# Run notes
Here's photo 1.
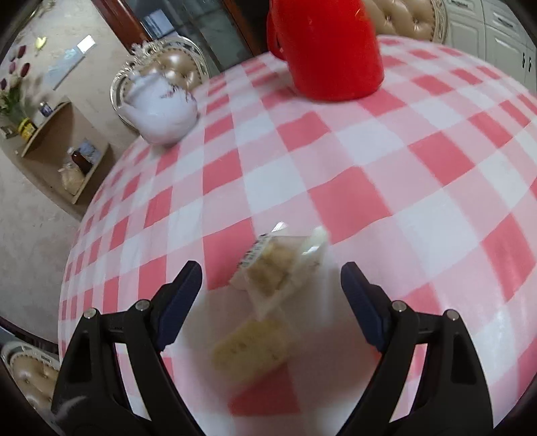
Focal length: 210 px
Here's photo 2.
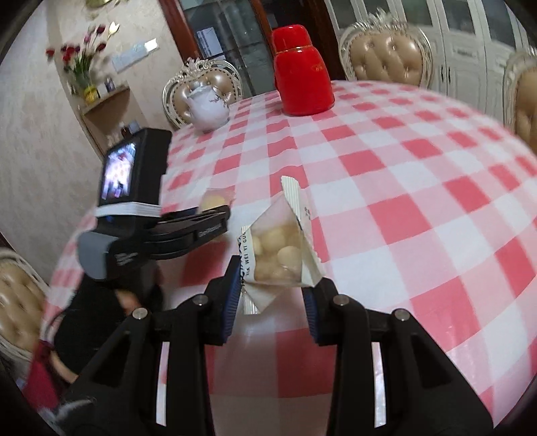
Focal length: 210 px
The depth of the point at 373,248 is 16.7 centimeters.
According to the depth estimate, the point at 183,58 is 101.2 centimeters from the camera.
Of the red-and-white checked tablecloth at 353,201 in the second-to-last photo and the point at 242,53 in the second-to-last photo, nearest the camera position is the red-and-white checked tablecloth at 353,201 in the second-to-last photo.
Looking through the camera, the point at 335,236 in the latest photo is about 19.1 centimeters away.
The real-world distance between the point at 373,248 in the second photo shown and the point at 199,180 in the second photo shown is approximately 31.9 centimeters.
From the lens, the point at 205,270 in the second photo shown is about 20.9 centimeters away.
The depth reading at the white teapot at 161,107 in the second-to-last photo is 27.3 centimeters.
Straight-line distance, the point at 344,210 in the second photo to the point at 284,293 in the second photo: 10.8 centimeters.
